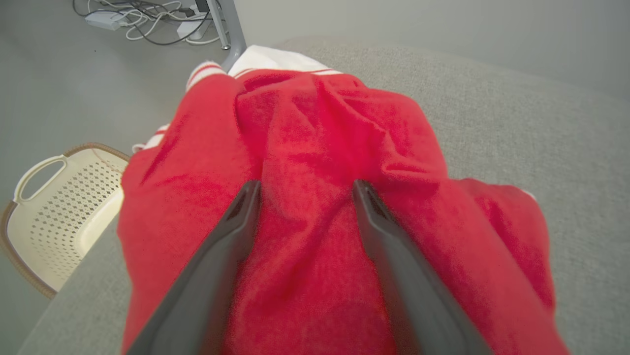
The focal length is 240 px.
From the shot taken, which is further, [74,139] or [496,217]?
[74,139]

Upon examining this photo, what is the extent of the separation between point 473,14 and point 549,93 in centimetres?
31.4

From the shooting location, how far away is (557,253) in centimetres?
13.3

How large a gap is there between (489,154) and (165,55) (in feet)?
3.772

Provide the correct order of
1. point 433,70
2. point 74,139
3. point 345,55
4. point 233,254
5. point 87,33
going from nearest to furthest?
point 233,254, point 433,70, point 345,55, point 74,139, point 87,33

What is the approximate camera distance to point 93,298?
0.478ft

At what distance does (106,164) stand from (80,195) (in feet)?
0.333

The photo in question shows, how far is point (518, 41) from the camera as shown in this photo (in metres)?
0.427

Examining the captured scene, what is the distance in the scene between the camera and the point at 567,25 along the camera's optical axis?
1.228 feet

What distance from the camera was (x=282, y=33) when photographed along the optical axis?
643mm

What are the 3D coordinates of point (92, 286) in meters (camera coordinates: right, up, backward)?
(-0.147, -0.074, -0.151)

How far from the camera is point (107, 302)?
0.469 ft

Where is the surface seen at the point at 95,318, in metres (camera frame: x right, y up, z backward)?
(-0.134, -0.088, -0.138)

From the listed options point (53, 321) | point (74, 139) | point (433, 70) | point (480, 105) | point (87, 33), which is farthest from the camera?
point (87, 33)

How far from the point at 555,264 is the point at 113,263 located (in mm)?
275

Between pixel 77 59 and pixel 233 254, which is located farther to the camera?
pixel 77 59

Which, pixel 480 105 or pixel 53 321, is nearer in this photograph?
pixel 53 321

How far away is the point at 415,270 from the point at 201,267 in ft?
0.192

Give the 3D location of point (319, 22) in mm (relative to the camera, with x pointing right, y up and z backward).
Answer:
(10, 361, -574)

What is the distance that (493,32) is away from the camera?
0.435 metres

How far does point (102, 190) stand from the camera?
54.3 centimetres

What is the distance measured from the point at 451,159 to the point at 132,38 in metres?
1.368

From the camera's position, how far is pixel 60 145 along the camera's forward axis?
76.3 centimetres
